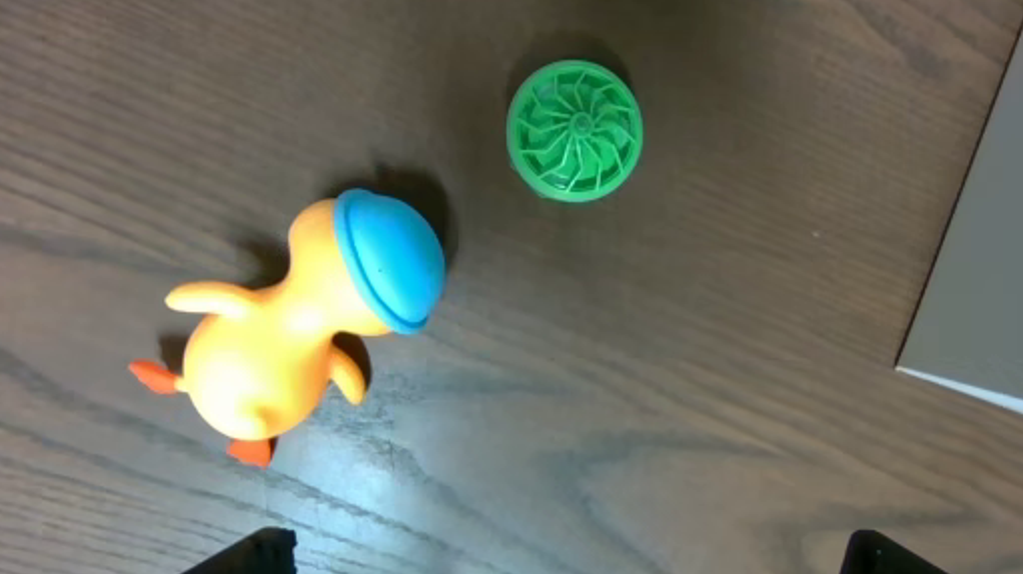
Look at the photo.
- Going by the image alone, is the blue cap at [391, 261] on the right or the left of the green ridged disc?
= left
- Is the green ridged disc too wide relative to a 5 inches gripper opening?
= No
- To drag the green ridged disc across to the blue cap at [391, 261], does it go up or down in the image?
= down
